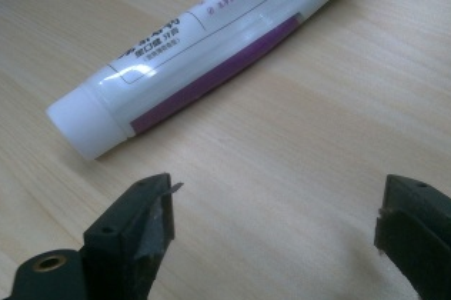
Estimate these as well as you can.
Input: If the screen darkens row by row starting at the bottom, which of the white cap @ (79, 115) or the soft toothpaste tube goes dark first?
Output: the white cap
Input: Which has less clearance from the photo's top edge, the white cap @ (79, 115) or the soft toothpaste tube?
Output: the soft toothpaste tube
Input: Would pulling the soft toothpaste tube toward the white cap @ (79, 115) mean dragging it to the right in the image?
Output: no
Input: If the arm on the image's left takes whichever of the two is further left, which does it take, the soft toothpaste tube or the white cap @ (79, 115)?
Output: the white cap
